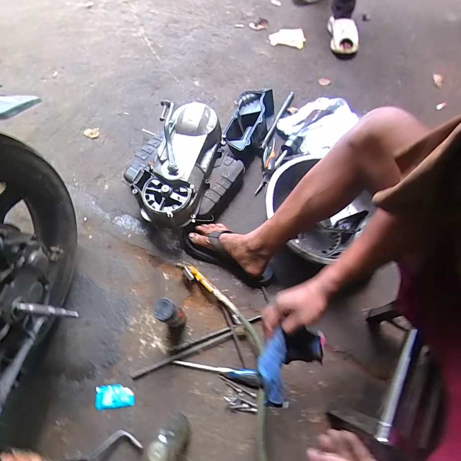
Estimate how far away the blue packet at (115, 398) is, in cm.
71.3
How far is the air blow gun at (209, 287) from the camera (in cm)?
78.9
